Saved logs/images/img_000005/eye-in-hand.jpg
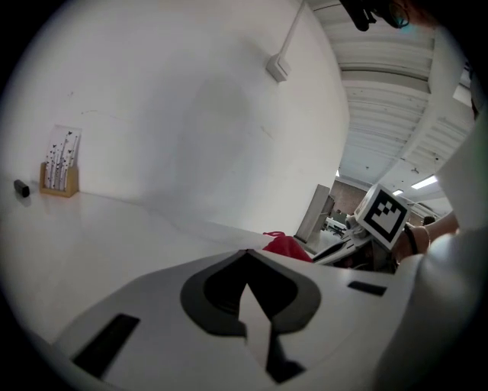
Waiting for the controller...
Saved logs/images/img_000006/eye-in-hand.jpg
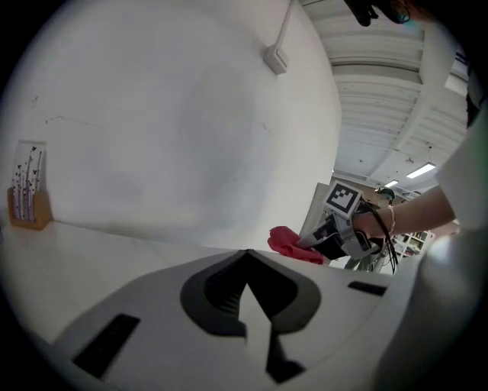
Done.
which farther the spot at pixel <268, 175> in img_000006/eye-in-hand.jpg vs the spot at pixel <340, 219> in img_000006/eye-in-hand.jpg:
spot at pixel <268, 175> in img_000006/eye-in-hand.jpg
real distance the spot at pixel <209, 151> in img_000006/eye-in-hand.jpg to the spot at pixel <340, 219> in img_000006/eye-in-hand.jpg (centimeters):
32.4
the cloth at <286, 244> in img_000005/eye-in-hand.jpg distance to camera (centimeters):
21.5
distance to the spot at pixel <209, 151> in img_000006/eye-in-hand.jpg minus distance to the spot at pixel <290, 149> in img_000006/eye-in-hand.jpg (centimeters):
-23.4
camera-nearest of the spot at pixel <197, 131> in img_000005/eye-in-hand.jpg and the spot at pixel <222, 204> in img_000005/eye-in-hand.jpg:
spot at pixel <197, 131> in img_000005/eye-in-hand.jpg
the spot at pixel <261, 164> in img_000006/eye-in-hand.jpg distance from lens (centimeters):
38.5
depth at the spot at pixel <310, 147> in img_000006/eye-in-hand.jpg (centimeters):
65.0
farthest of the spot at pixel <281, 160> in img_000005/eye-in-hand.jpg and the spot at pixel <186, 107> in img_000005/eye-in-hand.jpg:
spot at pixel <281, 160> in img_000005/eye-in-hand.jpg
